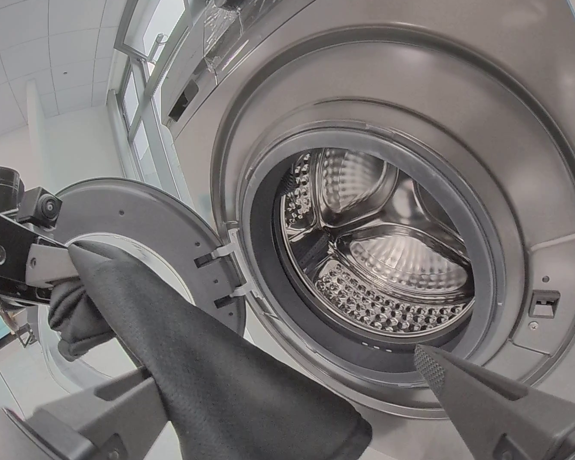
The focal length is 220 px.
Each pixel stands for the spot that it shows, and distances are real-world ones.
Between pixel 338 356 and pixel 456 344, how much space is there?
17.0 cm

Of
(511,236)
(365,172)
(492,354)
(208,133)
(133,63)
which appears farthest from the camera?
(133,63)

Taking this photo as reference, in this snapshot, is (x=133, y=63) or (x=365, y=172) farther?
(x=133, y=63)

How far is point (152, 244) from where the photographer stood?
0.313 m

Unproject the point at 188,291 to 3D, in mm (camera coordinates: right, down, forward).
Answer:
(-160, 98, 338)

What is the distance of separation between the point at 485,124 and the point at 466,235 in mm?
72

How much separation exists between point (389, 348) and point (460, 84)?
0.327 m

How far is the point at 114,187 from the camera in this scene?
0.945 feet

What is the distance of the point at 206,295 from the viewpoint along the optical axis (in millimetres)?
344

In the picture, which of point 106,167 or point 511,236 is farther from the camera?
point 106,167

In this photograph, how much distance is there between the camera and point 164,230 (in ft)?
1.029

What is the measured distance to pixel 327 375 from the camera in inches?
13.02

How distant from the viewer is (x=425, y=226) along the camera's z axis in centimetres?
40.1

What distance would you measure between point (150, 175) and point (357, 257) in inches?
131.35

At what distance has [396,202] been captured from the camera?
42.4cm

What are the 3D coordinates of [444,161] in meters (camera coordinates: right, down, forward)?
(0.100, -0.045, 0.120)

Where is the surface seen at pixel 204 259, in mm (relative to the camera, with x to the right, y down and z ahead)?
(-131, 46, 343)

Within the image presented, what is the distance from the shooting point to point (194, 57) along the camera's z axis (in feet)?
0.772

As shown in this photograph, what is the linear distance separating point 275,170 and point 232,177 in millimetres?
83

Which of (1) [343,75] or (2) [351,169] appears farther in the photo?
(2) [351,169]

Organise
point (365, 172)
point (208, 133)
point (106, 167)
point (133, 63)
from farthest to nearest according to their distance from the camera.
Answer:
point (106, 167) > point (133, 63) > point (365, 172) > point (208, 133)

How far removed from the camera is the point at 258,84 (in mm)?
200

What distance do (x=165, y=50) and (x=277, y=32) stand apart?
7.785ft
